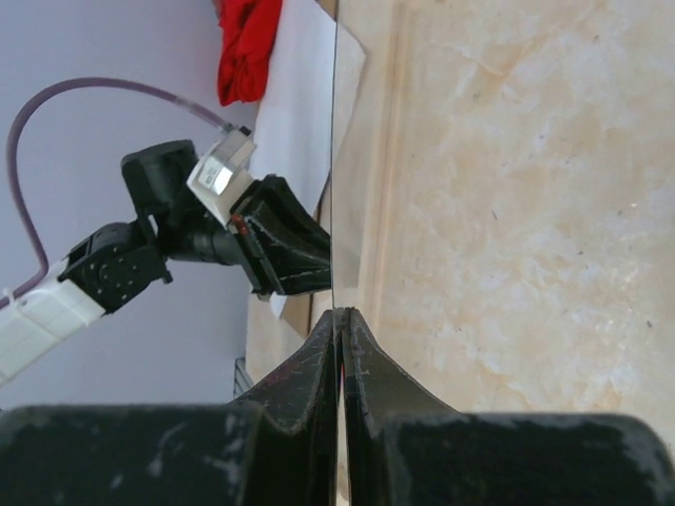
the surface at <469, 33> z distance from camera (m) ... 0.313
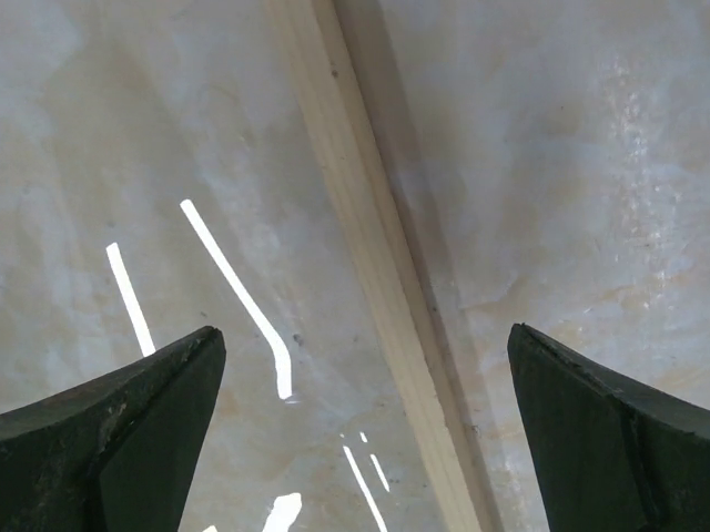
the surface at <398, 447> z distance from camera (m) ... 0.213
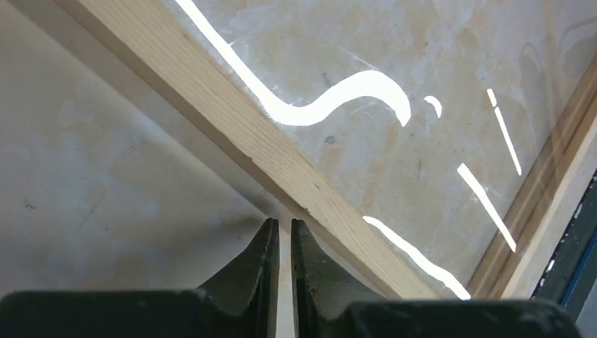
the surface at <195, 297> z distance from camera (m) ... 0.041
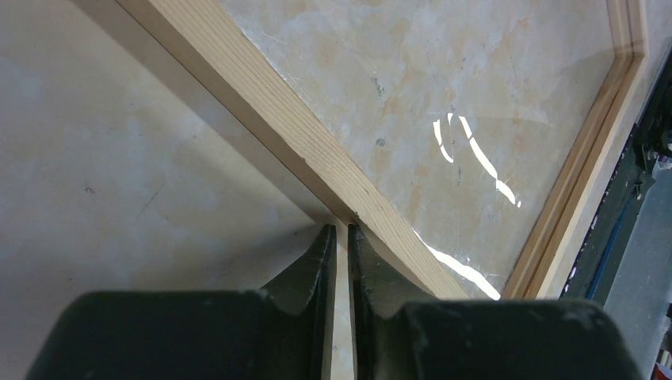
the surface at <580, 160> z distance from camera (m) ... 0.308
